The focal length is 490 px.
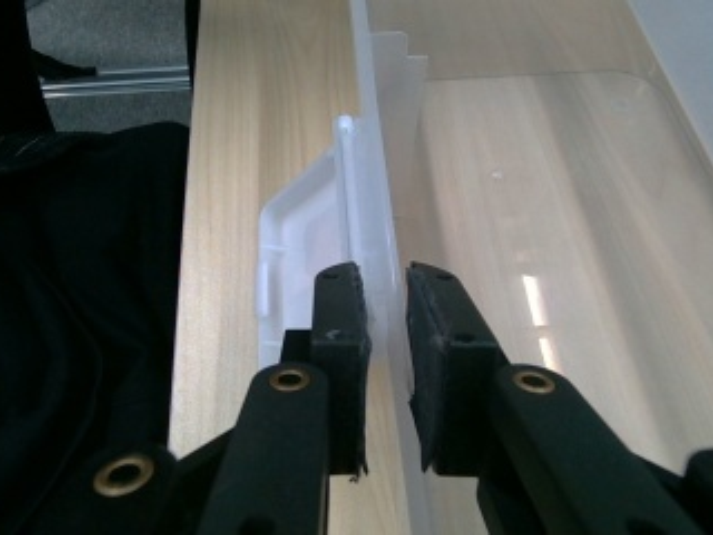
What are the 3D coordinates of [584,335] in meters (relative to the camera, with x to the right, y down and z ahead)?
(0.097, 0.029, 0.210)

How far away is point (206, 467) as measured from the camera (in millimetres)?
67

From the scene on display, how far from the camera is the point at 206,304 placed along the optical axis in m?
0.21

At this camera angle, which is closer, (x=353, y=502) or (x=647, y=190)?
(x=353, y=502)

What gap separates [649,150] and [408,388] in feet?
0.78

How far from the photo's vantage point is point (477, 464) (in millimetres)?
85

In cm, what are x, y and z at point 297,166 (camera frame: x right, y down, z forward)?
(-3.1, -5.3, 25.2)

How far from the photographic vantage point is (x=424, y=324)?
92 millimetres

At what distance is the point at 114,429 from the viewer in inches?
10.30

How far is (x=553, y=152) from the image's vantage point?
0.853 ft

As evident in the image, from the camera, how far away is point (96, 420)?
10.28 inches

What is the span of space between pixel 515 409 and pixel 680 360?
0.18m

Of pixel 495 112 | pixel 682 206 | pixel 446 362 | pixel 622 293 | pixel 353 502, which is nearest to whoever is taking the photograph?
pixel 446 362

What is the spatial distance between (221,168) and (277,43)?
0.10m

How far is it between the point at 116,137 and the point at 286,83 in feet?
0.47

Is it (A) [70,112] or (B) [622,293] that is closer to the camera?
(B) [622,293]

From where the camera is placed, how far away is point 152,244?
31.0 centimetres

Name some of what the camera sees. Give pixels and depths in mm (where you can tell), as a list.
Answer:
- dark sleeve (7,335): 259 mm
- latch (301,246)
